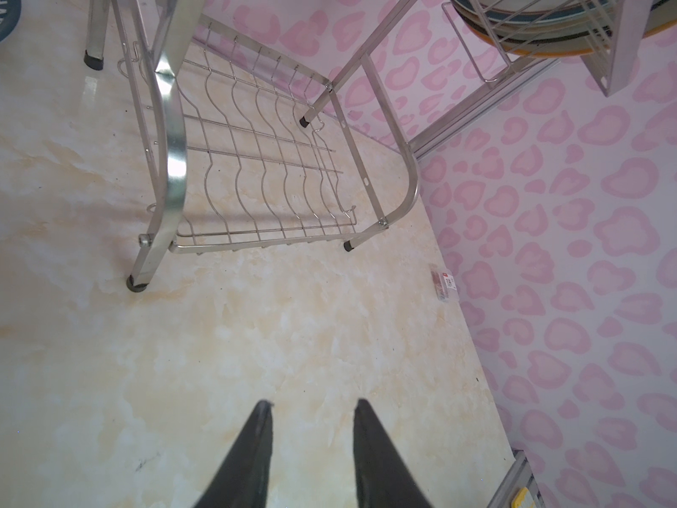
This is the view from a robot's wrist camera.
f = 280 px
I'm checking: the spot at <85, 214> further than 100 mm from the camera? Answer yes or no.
Yes

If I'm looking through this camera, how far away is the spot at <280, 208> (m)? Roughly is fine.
~0.39 m

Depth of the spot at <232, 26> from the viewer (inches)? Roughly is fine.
~17 in

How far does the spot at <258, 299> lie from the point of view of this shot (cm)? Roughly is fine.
~32 cm

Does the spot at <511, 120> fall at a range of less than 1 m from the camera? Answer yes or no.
Yes

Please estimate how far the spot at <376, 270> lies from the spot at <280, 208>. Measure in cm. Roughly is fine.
~21 cm

